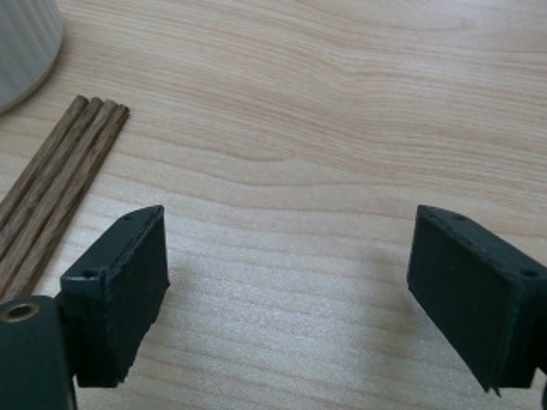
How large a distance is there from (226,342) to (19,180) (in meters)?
0.08

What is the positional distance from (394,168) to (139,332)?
0.322ft

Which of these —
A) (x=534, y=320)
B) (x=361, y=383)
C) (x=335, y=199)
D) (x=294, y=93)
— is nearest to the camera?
(x=534, y=320)

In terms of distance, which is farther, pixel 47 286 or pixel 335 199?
pixel 335 199

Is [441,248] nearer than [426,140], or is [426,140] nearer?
[441,248]

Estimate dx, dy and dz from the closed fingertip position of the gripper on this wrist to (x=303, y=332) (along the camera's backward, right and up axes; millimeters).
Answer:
(9, 5, -29)

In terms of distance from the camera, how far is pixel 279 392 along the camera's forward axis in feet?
0.32

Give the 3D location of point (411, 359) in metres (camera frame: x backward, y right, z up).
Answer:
(-0.103, 0.038, -0.042)

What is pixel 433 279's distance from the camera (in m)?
0.09

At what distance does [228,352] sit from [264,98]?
9.2 cm

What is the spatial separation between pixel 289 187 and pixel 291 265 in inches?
1.08

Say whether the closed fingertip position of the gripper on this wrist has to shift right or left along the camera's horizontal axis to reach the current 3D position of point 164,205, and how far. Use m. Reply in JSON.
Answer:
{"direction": "left", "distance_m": 0.039}

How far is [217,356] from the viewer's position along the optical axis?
0.10 m

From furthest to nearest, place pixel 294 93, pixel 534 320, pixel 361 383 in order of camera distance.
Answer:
1. pixel 294 93
2. pixel 361 383
3. pixel 534 320

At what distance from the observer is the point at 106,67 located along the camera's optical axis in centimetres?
14.5

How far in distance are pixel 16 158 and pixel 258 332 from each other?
0.10m

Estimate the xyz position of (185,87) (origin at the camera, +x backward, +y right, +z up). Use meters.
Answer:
(-0.142, -0.034, 0.045)

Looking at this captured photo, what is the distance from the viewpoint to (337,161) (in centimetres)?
13.1

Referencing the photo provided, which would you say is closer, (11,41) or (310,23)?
(11,41)

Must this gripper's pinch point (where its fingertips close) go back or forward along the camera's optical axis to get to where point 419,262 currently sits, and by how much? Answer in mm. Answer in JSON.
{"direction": "back", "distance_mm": 22}

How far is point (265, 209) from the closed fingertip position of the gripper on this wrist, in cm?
1.2

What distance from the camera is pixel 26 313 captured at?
61 millimetres

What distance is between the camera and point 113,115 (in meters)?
0.13

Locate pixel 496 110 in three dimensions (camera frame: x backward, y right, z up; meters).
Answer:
(-0.147, 0.087, 0.037)

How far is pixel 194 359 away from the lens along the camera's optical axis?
0.324 ft

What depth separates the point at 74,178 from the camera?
118 millimetres

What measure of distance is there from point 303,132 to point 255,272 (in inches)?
2.18
